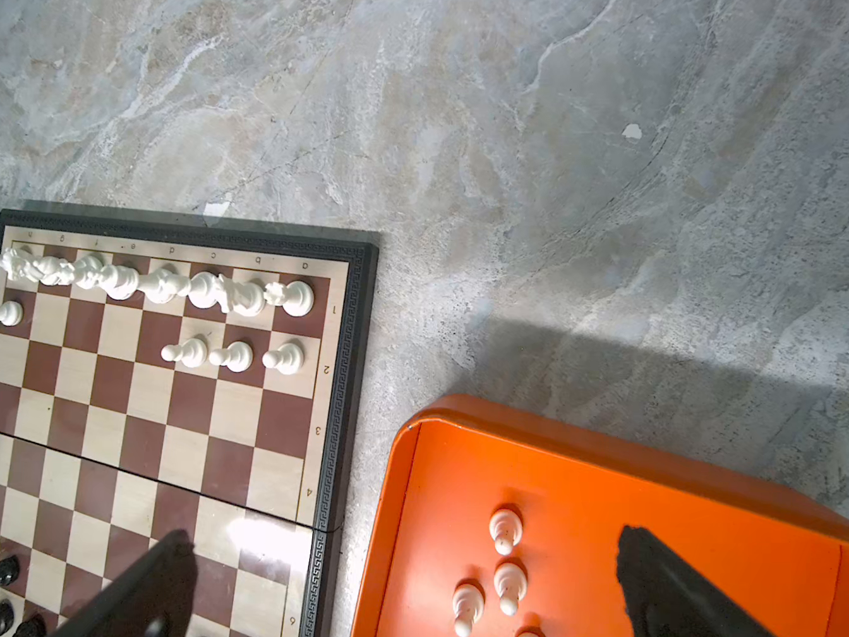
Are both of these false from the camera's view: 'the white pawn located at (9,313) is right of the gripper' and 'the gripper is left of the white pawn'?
yes
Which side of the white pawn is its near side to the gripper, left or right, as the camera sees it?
right
